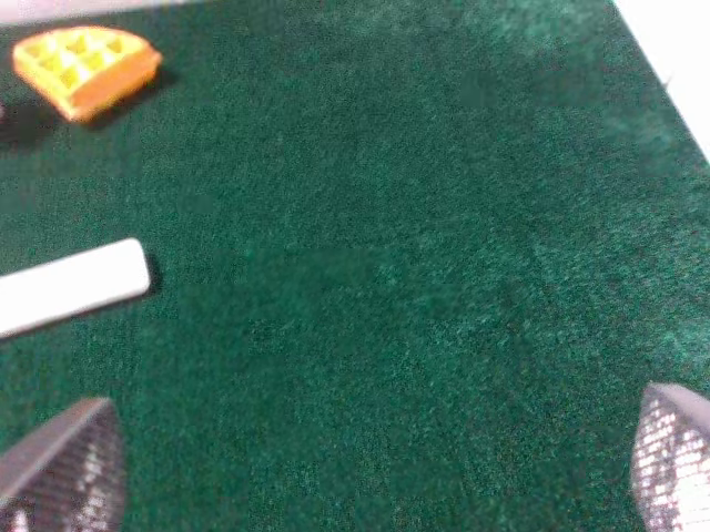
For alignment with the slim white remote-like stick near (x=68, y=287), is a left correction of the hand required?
yes
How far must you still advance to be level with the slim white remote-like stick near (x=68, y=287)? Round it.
12 in more.
